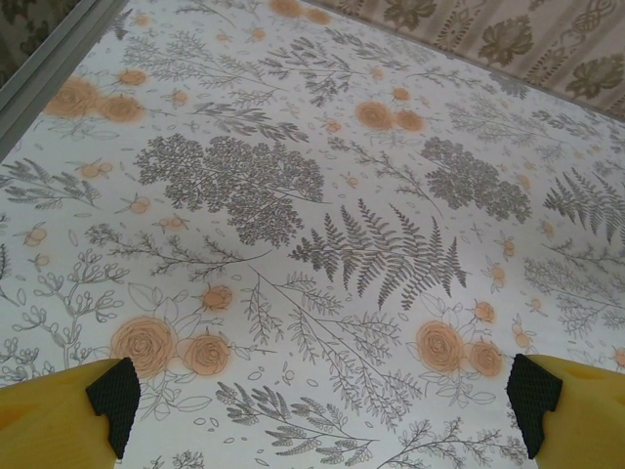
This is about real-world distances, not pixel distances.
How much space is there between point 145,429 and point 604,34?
64.5cm

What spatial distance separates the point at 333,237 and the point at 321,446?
0.154 metres

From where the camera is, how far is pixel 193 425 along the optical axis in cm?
23.1

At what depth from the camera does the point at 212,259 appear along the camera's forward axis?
0.283 m

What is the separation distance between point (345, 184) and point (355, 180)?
1.2cm

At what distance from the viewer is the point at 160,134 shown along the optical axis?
32.3 cm

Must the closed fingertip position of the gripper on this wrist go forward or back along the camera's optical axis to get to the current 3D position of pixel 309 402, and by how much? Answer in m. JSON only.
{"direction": "forward", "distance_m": 0.161}

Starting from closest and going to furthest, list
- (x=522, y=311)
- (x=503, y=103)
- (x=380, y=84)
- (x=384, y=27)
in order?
(x=522, y=311), (x=380, y=84), (x=503, y=103), (x=384, y=27)

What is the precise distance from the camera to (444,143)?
41.0 cm

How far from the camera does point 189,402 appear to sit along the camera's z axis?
23.7 centimetres

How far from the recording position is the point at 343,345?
0.915ft

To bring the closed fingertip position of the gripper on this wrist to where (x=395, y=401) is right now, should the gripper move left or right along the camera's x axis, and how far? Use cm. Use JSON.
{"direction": "right", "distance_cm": 5.5}

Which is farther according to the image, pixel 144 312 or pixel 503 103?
pixel 503 103

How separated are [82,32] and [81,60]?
38 mm

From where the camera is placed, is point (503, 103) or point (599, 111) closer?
point (503, 103)

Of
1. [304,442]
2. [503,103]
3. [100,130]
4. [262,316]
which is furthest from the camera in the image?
[503,103]

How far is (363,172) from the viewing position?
361 mm

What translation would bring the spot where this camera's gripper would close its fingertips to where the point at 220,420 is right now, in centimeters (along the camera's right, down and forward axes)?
(-6.2, 8.2, 14.3)

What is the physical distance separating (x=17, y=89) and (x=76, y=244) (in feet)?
0.509

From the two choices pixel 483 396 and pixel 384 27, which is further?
pixel 384 27

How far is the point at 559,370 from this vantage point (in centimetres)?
7.9

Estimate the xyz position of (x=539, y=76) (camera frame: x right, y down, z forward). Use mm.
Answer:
(319, -225, 536)

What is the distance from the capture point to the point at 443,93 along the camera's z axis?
1.482 feet

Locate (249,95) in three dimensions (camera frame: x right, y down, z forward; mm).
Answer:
(-65, -136, 370)

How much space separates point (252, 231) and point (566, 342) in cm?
28.9

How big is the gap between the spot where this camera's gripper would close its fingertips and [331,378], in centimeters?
18.4

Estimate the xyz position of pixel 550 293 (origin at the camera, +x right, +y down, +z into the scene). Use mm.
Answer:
(219, 55, 352)
